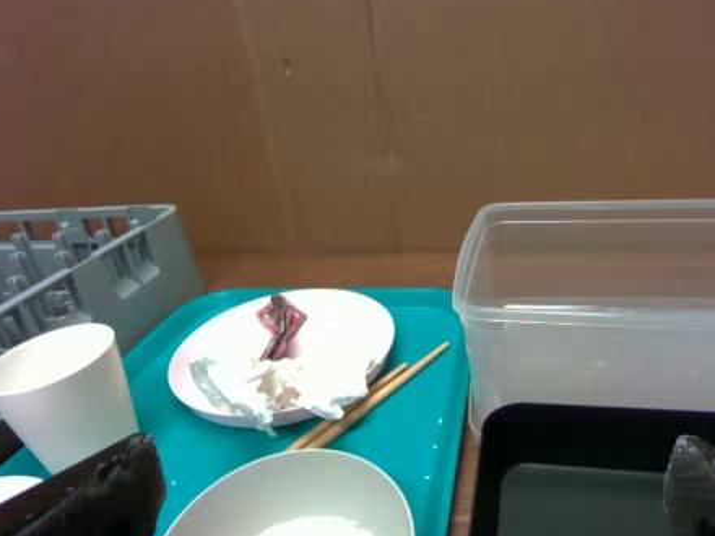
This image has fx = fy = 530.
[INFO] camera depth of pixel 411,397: 15 inches
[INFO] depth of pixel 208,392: 16 inches
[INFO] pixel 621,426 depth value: 11 inches
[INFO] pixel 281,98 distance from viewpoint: 24 inches
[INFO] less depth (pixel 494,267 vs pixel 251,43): pixel 494,267
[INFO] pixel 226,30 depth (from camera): 23 inches
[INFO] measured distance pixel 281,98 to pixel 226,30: 4 inches
